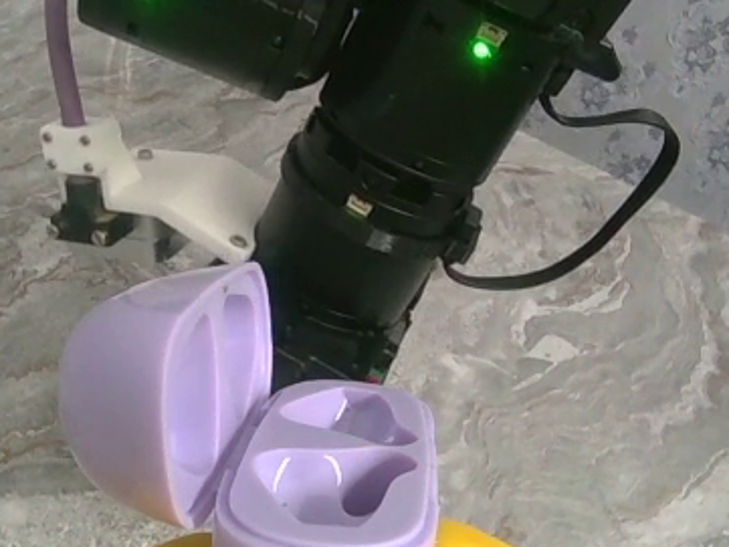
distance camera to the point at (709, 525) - 41 cm.
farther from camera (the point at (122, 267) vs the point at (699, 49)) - The point at (699, 49).
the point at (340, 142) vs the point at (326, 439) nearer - The point at (326, 439).
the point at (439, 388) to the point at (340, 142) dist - 24 cm.
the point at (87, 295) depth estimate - 40 cm.
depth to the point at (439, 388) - 42 cm.
